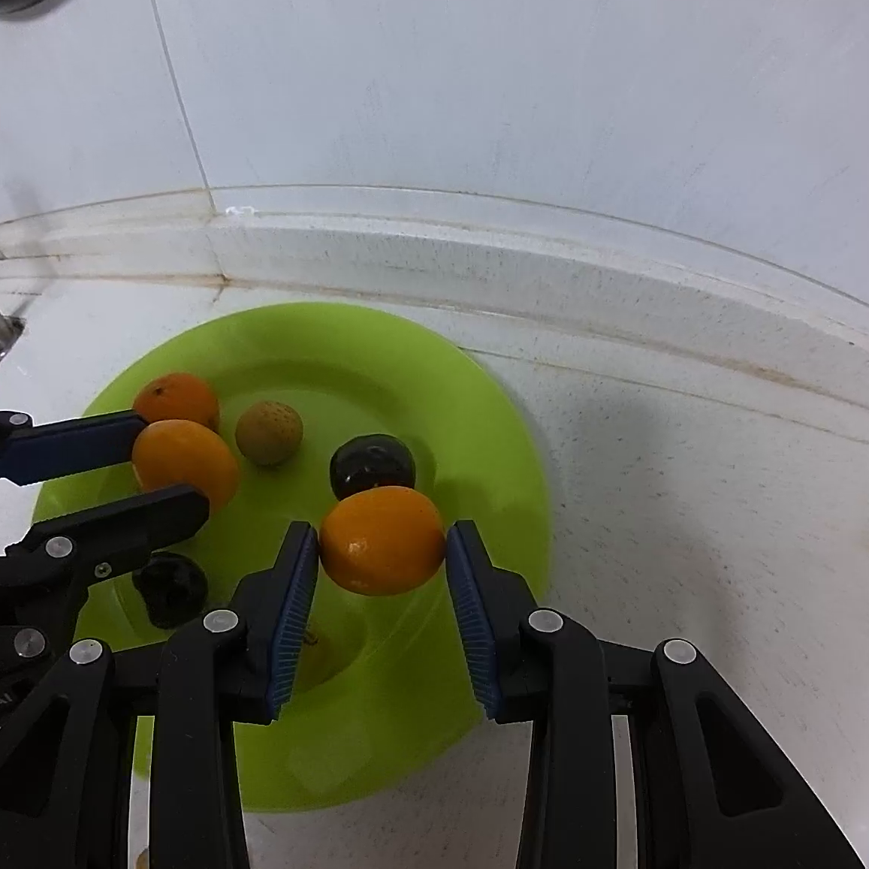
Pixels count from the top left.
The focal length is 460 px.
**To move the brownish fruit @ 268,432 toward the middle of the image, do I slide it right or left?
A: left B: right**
B

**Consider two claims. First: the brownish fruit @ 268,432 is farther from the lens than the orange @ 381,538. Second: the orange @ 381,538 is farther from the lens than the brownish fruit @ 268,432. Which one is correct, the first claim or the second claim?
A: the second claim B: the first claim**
B

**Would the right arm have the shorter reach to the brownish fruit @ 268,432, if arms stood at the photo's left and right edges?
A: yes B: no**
B

